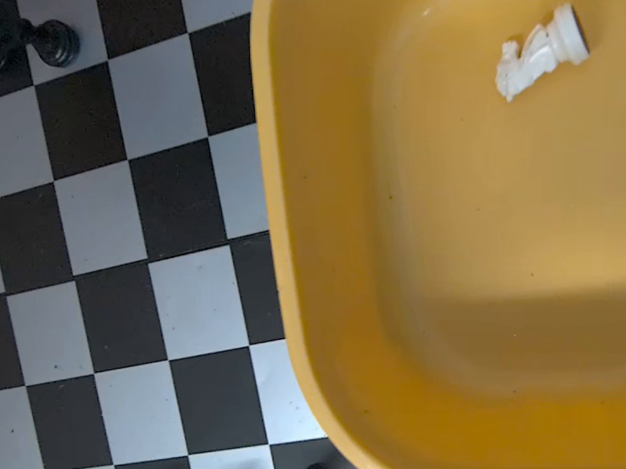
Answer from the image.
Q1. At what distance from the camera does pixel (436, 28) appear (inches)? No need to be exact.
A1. 8

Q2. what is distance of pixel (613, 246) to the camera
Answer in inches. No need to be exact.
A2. 6

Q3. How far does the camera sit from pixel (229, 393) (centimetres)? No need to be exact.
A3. 22

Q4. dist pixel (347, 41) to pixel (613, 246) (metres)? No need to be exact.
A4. 0.11

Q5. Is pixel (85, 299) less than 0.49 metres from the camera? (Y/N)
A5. Y

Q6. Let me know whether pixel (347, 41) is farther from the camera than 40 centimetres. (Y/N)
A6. N

